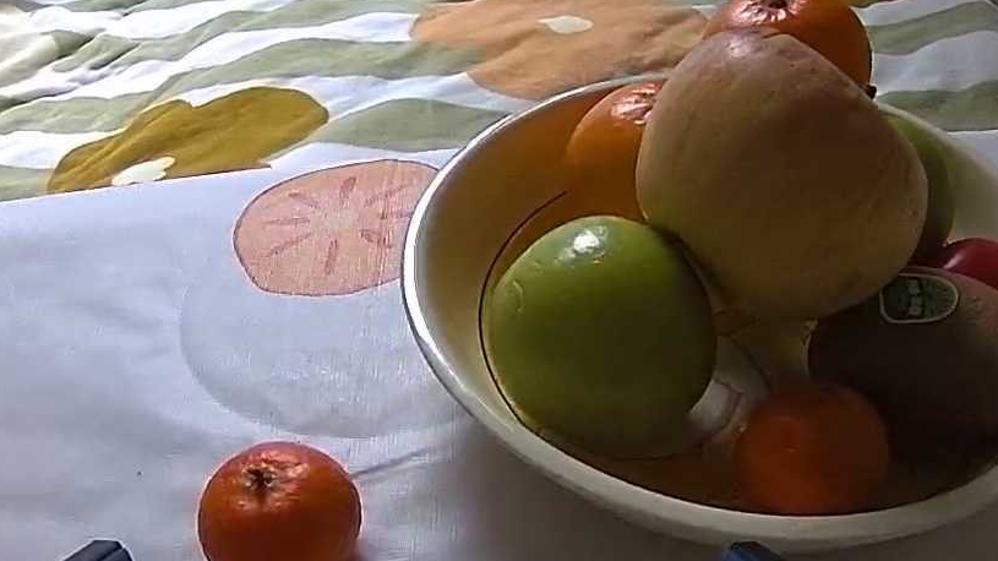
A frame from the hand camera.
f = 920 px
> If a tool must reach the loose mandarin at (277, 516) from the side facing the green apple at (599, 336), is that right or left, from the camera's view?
right
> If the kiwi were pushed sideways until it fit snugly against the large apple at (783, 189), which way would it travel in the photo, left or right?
left
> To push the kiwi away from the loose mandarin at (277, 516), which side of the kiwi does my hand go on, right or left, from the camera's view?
left
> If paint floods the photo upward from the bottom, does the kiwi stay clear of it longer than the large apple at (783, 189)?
no
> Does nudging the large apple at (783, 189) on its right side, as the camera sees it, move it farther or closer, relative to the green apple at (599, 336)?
closer
